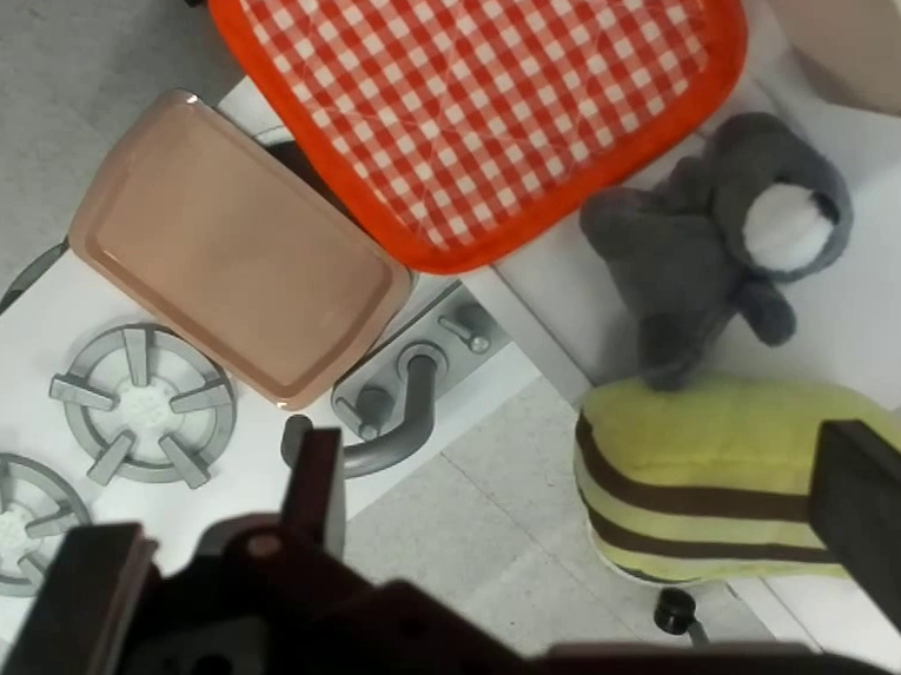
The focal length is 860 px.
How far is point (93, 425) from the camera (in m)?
0.666
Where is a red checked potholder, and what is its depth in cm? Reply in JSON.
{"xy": [475, 84], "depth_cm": 21.3}
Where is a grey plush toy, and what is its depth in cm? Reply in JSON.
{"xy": [674, 259], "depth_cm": 20.4}
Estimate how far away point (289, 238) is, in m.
0.616
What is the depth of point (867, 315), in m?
0.241
